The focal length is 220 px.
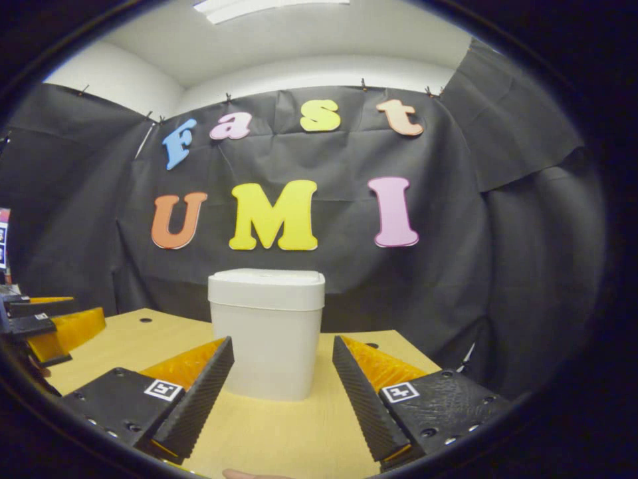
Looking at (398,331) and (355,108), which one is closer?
(398,331)

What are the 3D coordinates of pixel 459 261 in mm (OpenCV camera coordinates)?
(558, 90, 701)

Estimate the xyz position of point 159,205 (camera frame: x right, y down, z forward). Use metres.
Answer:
(-0.777, -0.204, 0.824)

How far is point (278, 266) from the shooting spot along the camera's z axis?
0.774m

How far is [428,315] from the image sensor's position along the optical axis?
705 millimetres

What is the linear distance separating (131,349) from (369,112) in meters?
1.412

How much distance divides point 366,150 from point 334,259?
1.736 ft

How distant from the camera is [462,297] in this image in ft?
2.232

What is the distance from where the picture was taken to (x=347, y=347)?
129 millimetres

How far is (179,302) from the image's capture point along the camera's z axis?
0.751m

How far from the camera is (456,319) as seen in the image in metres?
0.671

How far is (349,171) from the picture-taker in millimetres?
809

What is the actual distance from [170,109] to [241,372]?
5.747 ft

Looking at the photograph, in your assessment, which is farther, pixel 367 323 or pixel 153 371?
pixel 367 323

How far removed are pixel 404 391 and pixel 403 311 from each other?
2.506ft

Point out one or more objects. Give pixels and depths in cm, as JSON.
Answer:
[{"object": "lid", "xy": [266, 286], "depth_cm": 31.0}]

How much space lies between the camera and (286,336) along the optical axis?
309 mm

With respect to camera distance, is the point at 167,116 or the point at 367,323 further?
the point at 167,116
